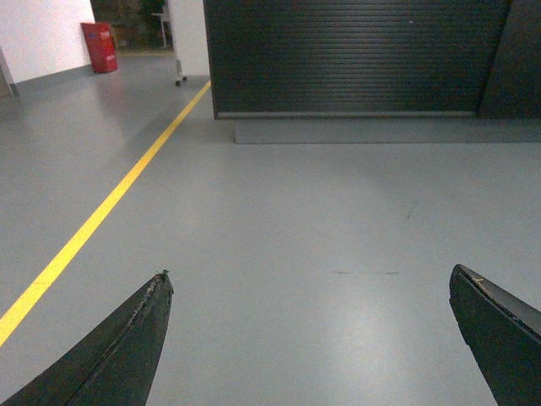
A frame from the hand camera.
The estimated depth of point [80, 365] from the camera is 6.6 cm.
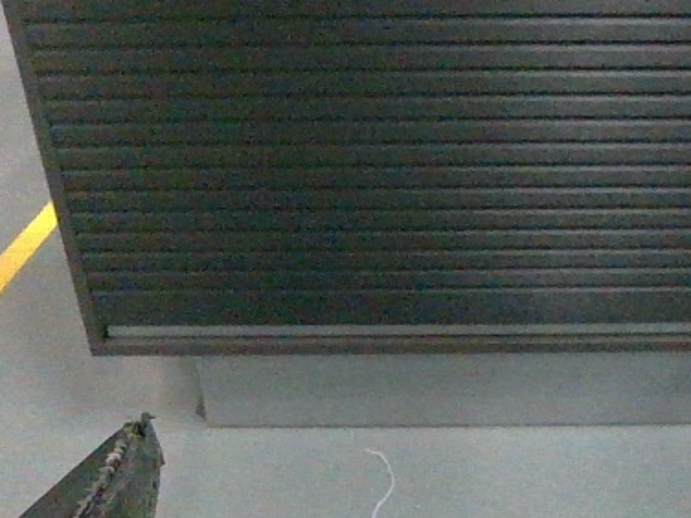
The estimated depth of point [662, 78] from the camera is 63.1 cm.
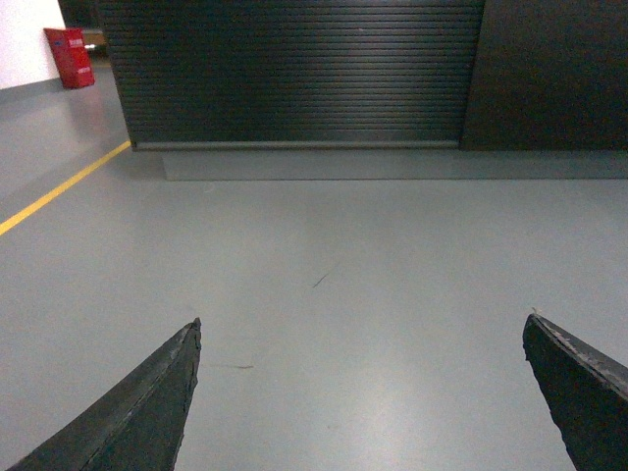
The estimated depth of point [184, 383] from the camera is 8.9 cm.
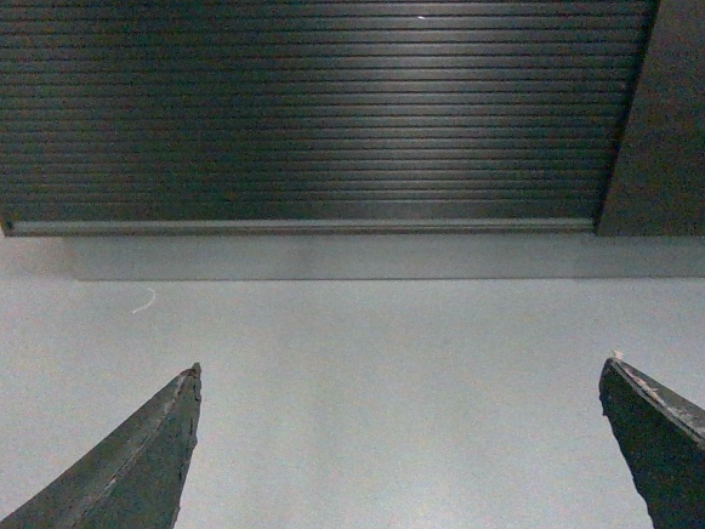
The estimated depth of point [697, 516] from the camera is 7.3 cm.
